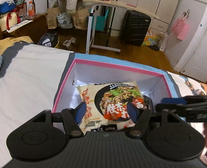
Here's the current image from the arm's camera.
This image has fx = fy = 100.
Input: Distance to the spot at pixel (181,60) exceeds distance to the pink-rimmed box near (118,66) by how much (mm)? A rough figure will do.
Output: 831 mm.
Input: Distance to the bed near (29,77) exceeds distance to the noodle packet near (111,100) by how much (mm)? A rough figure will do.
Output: 102 mm.
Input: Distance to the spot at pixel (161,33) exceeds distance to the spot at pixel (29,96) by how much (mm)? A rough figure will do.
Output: 1133 mm.
